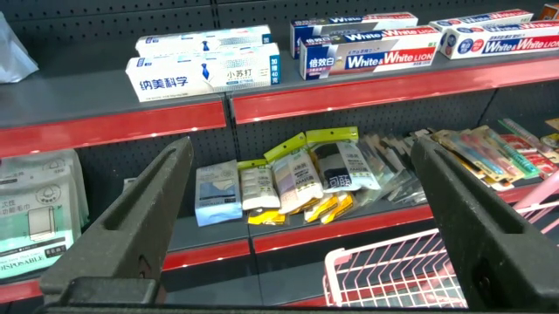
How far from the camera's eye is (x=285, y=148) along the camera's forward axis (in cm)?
84.2

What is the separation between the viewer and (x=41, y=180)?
72.0 centimetres

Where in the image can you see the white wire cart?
[383, 262]

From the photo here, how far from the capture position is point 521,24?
1.621ft

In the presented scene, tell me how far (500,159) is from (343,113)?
0.488 meters

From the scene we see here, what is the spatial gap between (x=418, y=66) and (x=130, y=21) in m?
0.565

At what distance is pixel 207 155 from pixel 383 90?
1.802 feet

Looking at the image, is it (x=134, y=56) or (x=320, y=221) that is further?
(x=320, y=221)

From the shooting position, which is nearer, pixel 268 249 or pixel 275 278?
pixel 268 249

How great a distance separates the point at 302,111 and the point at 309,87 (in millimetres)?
38

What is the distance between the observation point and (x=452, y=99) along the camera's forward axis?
911 millimetres

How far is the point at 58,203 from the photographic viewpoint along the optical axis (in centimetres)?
70.3

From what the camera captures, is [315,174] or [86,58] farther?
[315,174]

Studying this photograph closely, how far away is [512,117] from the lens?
102.8 centimetres

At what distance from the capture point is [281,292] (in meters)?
0.995

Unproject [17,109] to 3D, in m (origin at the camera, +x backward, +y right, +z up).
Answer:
(-0.432, -0.384, 0.073)

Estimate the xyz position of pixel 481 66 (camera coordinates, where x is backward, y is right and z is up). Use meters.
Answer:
(-0.484, 0.349, 0.155)

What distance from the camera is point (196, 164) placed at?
0.857 meters

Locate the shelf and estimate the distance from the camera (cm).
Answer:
(87, 134), 41.7 cm
